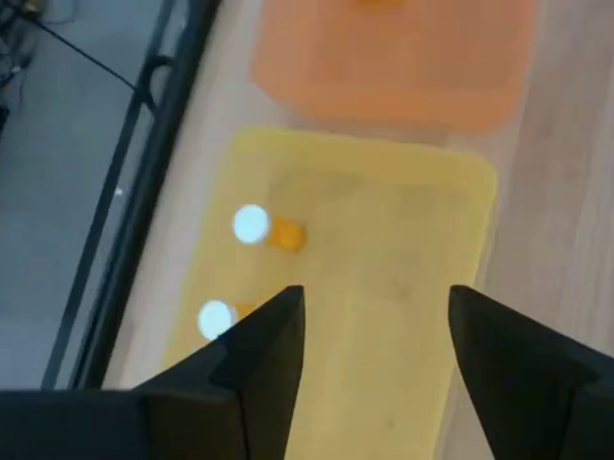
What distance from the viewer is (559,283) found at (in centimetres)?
24.7

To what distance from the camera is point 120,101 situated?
1.748 m

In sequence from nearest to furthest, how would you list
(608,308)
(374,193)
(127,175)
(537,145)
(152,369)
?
(608,308)
(537,145)
(374,193)
(152,369)
(127,175)

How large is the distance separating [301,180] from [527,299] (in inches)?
7.41

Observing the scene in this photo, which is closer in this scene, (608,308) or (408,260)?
(608,308)

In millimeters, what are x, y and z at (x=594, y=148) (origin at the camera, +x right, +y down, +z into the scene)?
(186, -53, 252)

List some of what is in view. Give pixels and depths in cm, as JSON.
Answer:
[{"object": "yellow bin", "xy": [363, 267], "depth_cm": 30.4}]

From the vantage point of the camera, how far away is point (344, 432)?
28.8 cm

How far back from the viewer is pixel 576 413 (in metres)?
0.054

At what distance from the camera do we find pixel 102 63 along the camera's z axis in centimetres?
183.5

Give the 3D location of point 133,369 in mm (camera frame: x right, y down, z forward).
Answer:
(-153, 124, 379)

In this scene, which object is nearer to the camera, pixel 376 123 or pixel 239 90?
pixel 376 123

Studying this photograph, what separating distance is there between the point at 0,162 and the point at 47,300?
765mm

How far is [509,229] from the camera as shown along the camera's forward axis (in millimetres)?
265

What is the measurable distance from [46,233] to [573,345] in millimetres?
2059

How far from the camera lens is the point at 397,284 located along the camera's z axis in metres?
0.291

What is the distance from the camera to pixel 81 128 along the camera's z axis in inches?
71.79

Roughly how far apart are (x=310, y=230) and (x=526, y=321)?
0.253 metres
